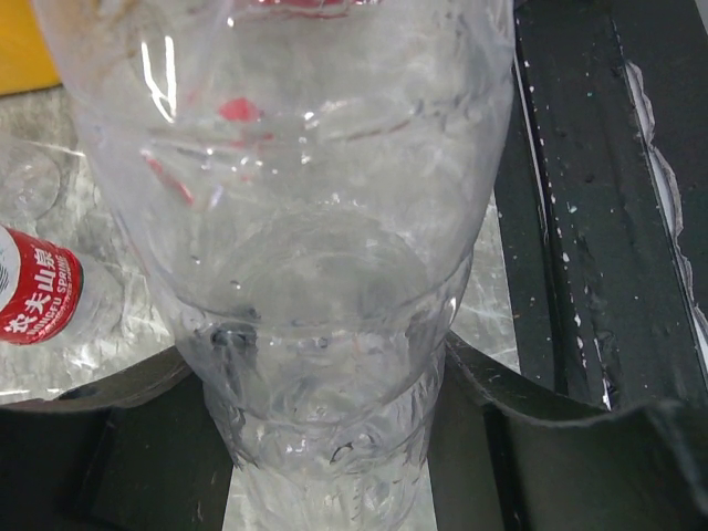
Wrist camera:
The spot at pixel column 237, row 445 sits 10 cm from the camera.
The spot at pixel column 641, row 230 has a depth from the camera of 26 cm.
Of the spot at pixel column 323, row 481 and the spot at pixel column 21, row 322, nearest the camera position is the spot at pixel column 323, row 481.
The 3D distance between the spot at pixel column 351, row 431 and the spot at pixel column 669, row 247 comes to 25 cm.
